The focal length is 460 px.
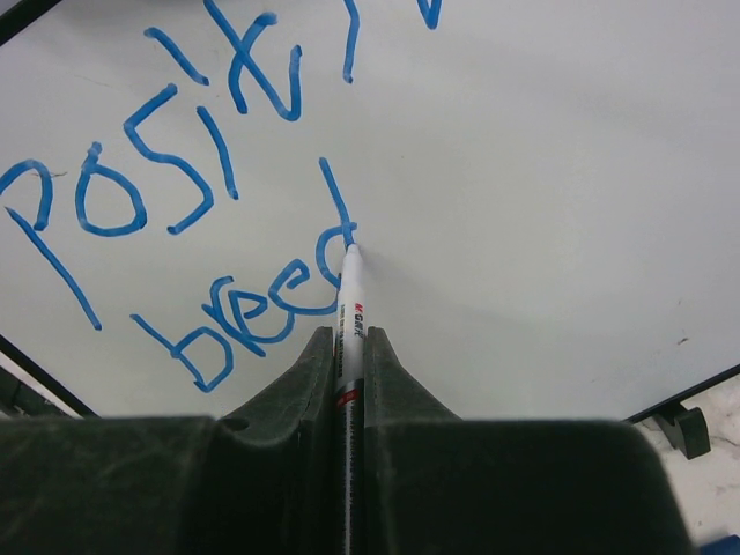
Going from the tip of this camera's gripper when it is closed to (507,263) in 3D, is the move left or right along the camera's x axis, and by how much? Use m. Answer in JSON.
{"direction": "right", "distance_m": 0.065}

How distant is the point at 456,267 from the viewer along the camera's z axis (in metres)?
0.200

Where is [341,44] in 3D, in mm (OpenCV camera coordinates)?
(-11, -82, 157)

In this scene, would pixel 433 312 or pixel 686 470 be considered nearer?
pixel 433 312

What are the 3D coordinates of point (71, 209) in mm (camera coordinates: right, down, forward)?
(-118, -27, 175)

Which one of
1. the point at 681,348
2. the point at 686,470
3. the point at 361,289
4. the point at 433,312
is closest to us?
the point at 361,289

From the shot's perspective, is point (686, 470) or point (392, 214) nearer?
point (392, 214)

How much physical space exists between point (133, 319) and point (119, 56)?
106mm

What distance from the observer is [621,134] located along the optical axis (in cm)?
18.0

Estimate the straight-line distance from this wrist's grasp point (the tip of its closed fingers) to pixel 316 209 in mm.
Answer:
61

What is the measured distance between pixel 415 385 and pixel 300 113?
4.48 inches

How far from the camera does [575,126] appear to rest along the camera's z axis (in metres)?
0.177

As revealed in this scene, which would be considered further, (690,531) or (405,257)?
(690,531)

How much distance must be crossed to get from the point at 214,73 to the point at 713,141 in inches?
7.83

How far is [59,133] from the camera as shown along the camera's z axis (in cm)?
16.2

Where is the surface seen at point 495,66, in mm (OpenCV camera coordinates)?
(45, -78, 165)

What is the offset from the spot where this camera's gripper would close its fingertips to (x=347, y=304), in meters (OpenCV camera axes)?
(-0.003, -0.011, 0.005)

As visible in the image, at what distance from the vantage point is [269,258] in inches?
7.52

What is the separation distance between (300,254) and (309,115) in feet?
0.185

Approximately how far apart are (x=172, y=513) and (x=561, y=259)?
0.200 meters

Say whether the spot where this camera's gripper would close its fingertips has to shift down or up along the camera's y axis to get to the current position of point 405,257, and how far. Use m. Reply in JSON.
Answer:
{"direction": "up", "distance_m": 0.029}

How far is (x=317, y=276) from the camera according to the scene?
7.74 inches

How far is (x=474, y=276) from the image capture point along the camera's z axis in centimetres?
20.3

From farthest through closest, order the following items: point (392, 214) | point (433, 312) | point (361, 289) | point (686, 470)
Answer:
1. point (686, 470)
2. point (433, 312)
3. point (392, 214)
4. point (361, 289)

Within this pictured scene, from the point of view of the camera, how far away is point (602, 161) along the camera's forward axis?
0.605 ft

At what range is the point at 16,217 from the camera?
17.4cm

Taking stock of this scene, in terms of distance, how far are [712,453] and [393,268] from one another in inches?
8.62
